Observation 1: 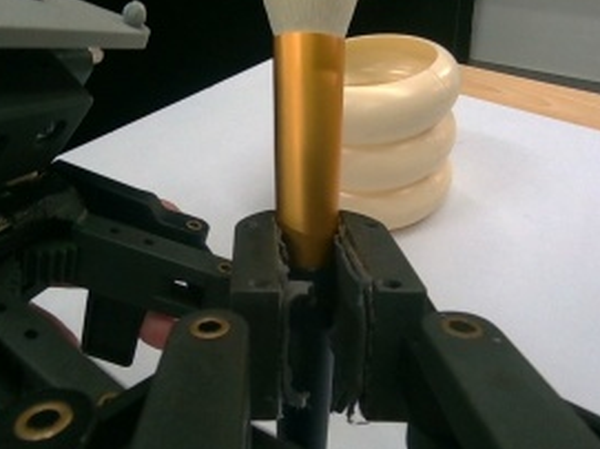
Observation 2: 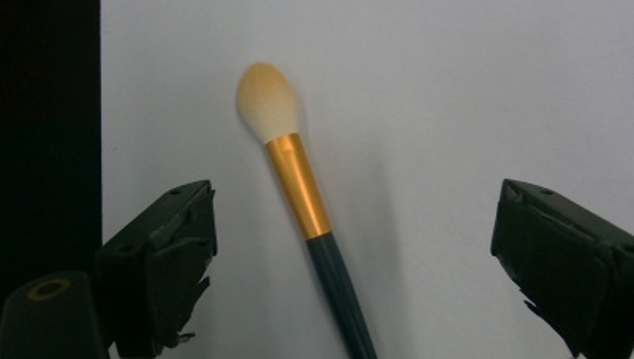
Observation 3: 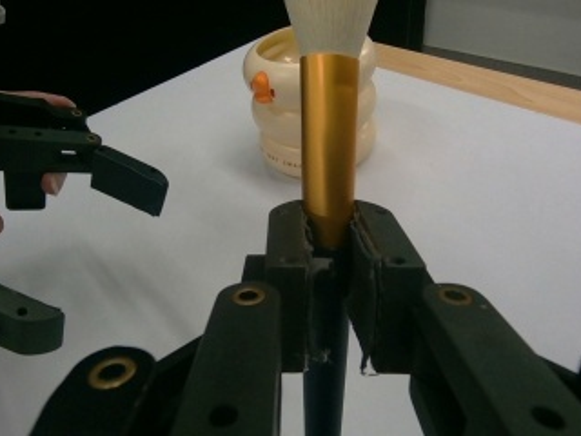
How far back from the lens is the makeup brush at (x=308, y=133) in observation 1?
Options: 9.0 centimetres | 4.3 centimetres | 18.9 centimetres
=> 9.0 centimetres
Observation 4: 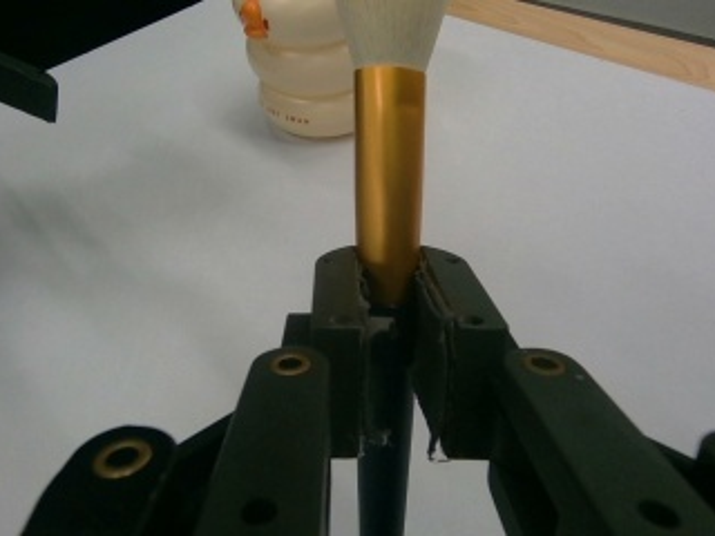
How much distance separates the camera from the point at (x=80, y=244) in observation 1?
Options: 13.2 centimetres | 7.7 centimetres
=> 13.2 centimetres
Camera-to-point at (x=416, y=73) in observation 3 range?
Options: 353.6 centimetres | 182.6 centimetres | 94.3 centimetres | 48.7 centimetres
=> 48.7 centimetres
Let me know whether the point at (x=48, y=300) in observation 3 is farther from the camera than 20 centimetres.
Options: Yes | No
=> Yes
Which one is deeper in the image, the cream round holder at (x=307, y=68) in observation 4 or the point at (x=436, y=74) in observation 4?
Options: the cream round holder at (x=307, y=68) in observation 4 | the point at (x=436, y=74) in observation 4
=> the point at (x=436, y=74) in observation 4
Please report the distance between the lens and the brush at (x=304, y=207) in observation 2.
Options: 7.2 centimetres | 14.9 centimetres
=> 14.9 centimetres
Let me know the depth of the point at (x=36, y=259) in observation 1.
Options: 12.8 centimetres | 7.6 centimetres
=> 12.8 centimetres
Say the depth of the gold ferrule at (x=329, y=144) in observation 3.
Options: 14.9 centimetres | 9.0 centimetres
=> 9.0 centimetres
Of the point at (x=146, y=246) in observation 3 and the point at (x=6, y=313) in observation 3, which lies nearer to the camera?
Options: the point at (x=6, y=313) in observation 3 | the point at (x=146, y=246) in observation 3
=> the point at (x=6, y=313) in observation 3
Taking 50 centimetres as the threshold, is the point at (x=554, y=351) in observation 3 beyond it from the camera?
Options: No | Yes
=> No
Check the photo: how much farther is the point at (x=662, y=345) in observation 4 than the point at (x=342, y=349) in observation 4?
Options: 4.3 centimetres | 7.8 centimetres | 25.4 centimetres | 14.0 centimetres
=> 14.0 centimetres
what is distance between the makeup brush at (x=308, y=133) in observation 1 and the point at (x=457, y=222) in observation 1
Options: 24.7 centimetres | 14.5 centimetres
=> 24.7 centimetres
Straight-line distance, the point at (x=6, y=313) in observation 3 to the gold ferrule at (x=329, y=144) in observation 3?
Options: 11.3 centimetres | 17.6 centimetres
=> 11.3 centimetres
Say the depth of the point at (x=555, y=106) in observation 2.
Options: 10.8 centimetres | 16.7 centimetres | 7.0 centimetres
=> 16.7 centimetres
